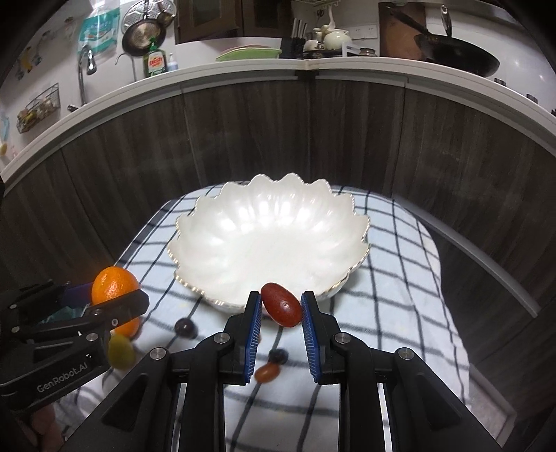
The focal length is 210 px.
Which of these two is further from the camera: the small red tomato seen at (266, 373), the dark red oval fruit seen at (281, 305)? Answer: small red tomato
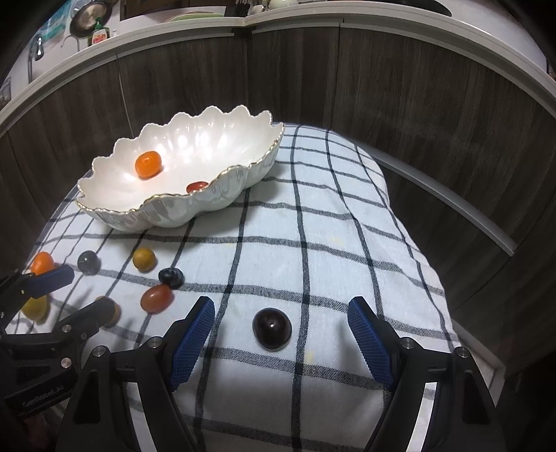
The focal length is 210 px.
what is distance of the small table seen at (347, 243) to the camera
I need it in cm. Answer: 19.2
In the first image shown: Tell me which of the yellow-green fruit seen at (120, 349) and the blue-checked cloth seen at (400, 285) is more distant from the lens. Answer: blue-checked cloth
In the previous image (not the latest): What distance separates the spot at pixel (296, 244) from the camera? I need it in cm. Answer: 34.5
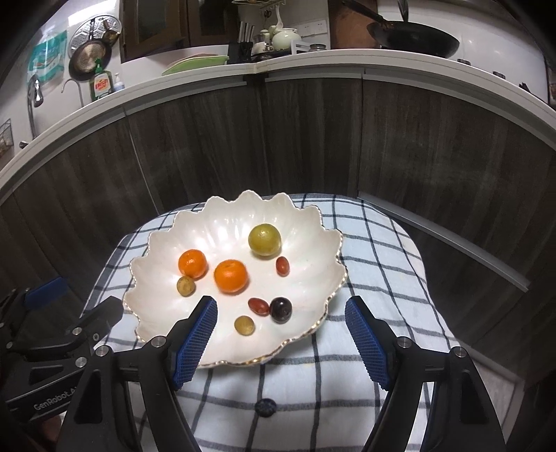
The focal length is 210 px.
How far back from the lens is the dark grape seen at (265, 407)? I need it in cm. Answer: 15.8
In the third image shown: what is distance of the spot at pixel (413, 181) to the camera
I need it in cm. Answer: 42.3
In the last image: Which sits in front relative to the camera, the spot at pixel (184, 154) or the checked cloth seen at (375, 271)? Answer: checked cloth seen at (375, 271)
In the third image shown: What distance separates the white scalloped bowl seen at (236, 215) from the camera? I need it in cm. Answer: 35.7
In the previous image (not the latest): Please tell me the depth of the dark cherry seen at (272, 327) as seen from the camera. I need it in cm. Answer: 12.5
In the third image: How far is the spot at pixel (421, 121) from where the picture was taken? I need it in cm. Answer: 33.0
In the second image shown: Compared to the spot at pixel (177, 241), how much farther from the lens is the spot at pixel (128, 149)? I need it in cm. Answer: 6.8
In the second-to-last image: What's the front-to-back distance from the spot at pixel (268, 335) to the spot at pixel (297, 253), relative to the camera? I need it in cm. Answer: 6.3
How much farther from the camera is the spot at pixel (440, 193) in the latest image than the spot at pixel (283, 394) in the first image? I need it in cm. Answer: 20.4
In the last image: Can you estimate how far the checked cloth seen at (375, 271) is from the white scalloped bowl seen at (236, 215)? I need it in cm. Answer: 24.0
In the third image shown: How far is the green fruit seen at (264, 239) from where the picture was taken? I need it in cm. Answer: 30.2
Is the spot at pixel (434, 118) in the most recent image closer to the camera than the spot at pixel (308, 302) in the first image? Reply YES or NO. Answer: NO
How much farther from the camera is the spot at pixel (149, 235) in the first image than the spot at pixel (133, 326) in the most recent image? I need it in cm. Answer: 14.8
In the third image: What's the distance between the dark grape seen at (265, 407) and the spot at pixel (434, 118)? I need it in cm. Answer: 54.7
